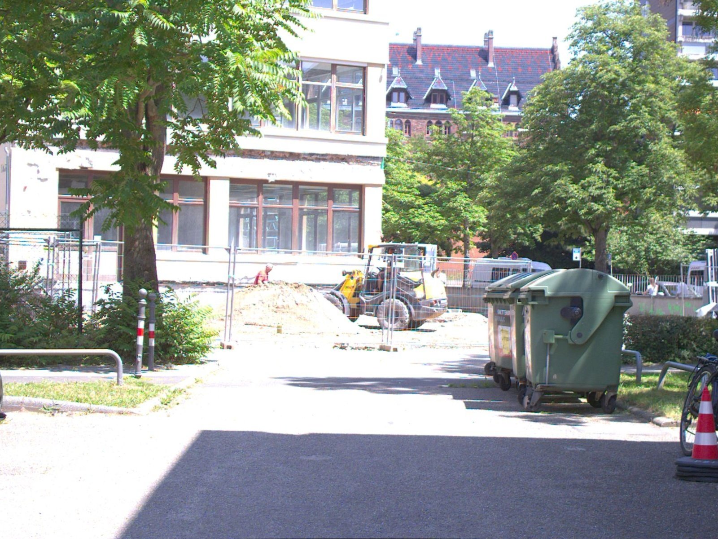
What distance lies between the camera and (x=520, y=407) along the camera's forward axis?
1640 centimetres

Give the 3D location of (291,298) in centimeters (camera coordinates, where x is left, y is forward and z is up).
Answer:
(181, 4157, -77)

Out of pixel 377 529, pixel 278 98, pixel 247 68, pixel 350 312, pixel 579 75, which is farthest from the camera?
pixel 579 75

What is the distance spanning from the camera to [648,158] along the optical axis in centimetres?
6374

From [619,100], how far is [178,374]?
45.5m

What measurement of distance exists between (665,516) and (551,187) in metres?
52.5

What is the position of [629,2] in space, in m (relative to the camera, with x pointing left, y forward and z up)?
(-11.27, 64.10, 11.07)

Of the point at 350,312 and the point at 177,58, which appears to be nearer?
the point at 177,58

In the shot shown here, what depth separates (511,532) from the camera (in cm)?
857

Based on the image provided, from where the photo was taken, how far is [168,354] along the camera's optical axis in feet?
71.0

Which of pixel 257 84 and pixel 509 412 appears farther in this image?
pixel 257 84

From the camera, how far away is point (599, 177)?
6071cm

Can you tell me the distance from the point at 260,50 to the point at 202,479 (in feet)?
36.4

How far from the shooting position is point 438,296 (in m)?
43.4

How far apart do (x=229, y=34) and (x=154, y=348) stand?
13.2 ft

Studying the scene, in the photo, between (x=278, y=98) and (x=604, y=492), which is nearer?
(x=604, y=492)

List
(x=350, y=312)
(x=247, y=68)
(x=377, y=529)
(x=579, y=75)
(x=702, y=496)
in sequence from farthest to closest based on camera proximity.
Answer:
1. (x=579, y=75)
2. (x=350, y=312)
3. (x=247, y=68)
4. (x=702, y=496)
5. (x=377, y=529)

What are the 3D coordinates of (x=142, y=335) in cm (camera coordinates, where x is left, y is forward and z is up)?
(307, 2176, -92)

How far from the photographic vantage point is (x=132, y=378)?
18.6 meters

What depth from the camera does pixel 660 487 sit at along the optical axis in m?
10.4

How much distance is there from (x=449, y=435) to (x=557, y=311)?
2843 mm

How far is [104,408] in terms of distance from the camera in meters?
14.1

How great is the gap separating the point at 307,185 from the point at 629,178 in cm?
1577
